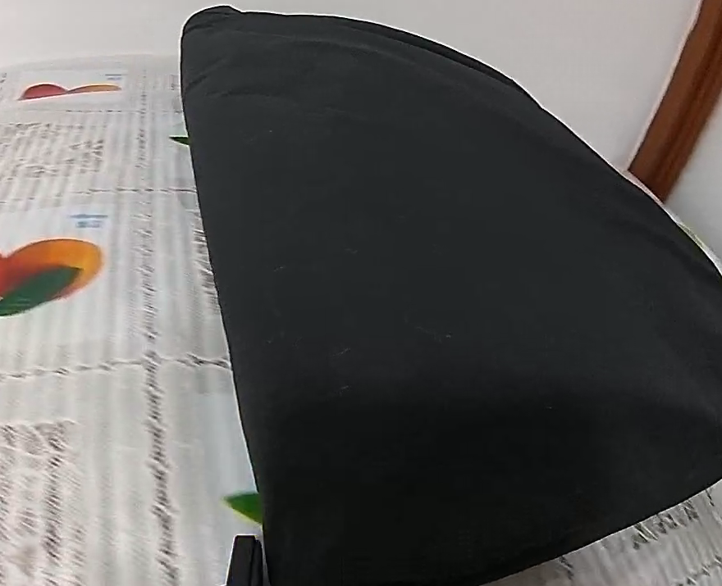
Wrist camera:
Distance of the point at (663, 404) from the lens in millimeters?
134

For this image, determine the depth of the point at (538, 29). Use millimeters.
519

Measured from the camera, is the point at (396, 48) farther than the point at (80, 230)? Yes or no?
yes

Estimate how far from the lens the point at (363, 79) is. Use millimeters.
229

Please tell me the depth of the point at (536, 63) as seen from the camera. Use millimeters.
549

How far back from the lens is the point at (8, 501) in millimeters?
101

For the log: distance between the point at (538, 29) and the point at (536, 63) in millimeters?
45

